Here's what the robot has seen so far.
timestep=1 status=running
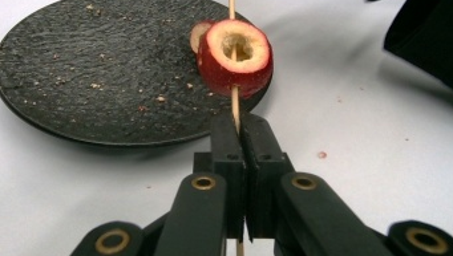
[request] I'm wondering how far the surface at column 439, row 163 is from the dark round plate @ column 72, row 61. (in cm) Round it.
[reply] 28
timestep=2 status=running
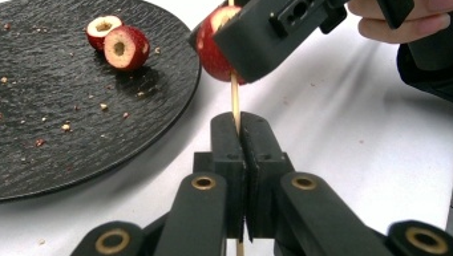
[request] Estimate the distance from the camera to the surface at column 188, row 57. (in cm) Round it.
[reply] 21
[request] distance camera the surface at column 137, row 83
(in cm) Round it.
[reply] 20
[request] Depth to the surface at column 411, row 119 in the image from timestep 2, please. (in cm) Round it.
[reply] 21
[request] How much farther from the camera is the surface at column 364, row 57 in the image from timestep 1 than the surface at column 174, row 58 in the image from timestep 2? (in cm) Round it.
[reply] 9
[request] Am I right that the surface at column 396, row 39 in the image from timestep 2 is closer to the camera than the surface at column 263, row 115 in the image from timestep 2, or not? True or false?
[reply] true
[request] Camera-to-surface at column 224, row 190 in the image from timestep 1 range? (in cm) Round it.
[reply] 7
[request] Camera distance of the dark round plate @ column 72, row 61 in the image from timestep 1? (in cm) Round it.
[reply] 22
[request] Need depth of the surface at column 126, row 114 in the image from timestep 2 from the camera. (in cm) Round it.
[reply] 17
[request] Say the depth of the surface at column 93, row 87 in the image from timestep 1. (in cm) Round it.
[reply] 20
